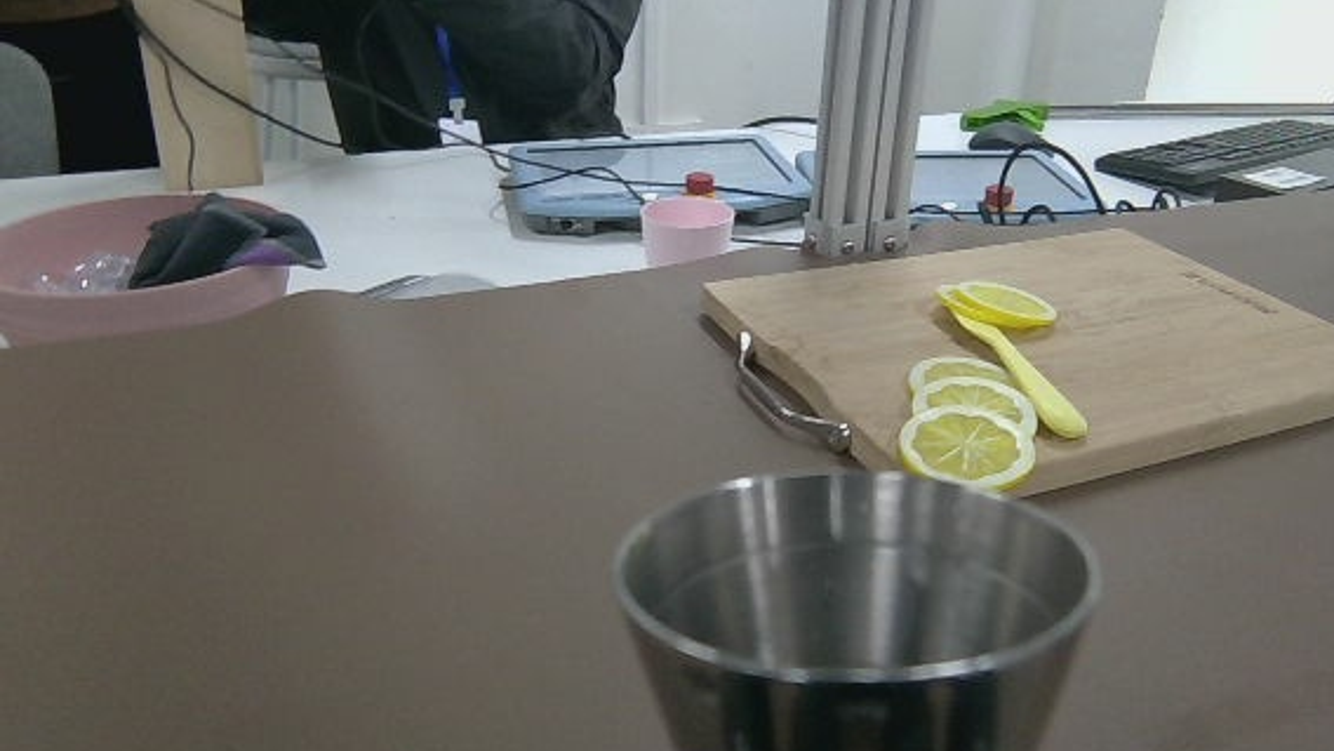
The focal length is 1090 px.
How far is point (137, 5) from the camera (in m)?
1.039
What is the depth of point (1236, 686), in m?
0.386
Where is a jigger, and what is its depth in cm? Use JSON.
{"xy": [855, 636], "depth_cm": 13.1}
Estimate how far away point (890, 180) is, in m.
0.725
